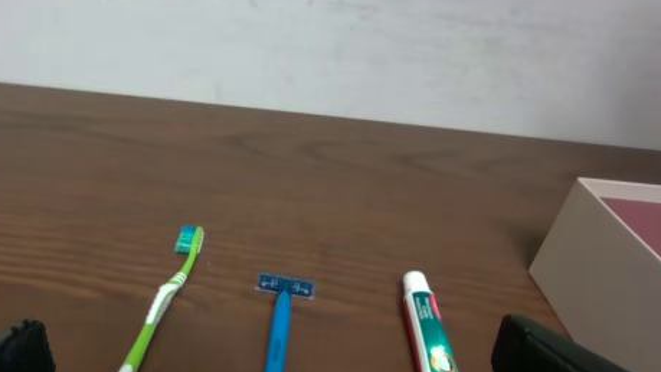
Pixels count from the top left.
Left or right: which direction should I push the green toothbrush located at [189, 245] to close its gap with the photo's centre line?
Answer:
right
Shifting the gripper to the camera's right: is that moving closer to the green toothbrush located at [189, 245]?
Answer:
no
